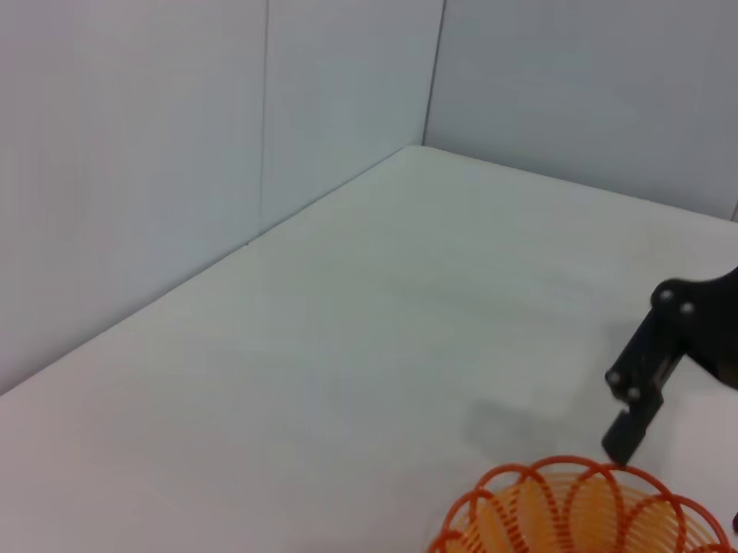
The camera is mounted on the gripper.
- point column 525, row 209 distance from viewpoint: 76.1 cm
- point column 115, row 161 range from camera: 43.1 cm
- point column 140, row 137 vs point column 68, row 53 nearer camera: point column 68, row 53
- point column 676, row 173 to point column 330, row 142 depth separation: 13.2 cm
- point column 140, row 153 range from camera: 44.8 cm
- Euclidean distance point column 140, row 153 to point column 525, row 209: 44.6 cm
